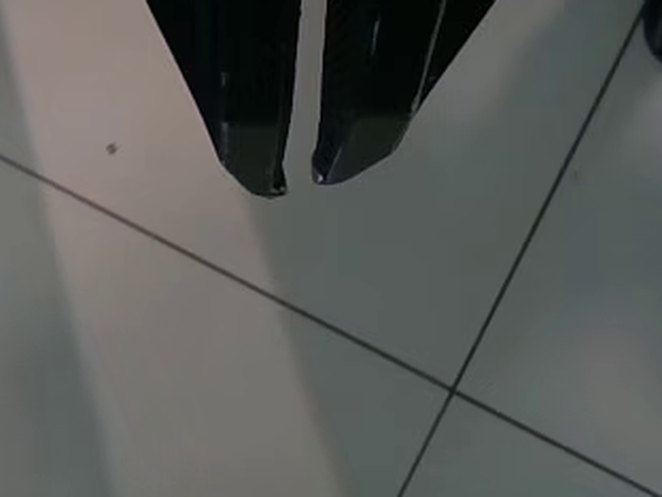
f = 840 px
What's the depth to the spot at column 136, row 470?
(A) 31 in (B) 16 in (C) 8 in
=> A
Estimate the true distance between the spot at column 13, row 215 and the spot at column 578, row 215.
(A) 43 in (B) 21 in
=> B
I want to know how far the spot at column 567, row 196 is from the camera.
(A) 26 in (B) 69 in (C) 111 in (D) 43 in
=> A
